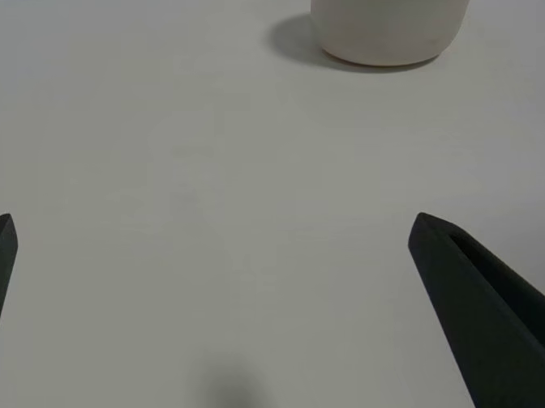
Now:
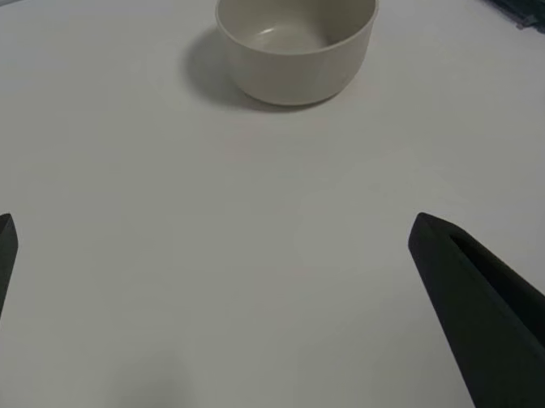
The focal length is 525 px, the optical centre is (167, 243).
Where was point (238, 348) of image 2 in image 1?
[288, 244]
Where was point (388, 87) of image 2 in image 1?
[480, 66]
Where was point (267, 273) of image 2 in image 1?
[331, 188]
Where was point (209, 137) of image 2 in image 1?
[286, 85]
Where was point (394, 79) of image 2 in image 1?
[488, 62]
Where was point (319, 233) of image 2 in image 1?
[394, 164]
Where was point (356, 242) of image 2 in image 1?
[435, 175]
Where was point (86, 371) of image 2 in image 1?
[115, 243]
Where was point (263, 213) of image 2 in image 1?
[333, 143]
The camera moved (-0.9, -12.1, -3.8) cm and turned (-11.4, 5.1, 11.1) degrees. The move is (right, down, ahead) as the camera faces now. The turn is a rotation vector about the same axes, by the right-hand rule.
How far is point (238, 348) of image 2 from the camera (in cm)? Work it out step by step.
In image 1: (288, 244)
Lens distortion: small
Corrected for the turn = (288, 244) rotated by (11.4, -5.1, -11.1) degrees = (230, 120)
Shift in y = 120 - 348 = -228 px
Pixels from centre = 120 - 243 = -123 px
Depth = (focal length · move down - pixels from centre · move ahead) / shift = (525 · (-12.1) - (-123) · (-3.8)) / (-228) = (-6352.5 - 467.4) / (-228) = -6819.9 / (-228) = 29.9 cm
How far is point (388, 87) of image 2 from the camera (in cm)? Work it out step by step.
In image 1: (480, 66)
Lens distortion: small
Corrected for the turn = (480, 66) rotated by (11.4, -5.1, -11.1) degrees = (396, -106)
Shift in y = -106 - 87 = -193 px
Pixels from centre = -106 - 243 = -349 px
Depth = (focal length · move down - pixels from centre · move ahead) / shift = (525 · (-12.1) - (-349) · (-3.8)) / (-193) = (-6352.5 - 1326.2) / (-193) = -7678.7 / (-193) = 39.8 cm
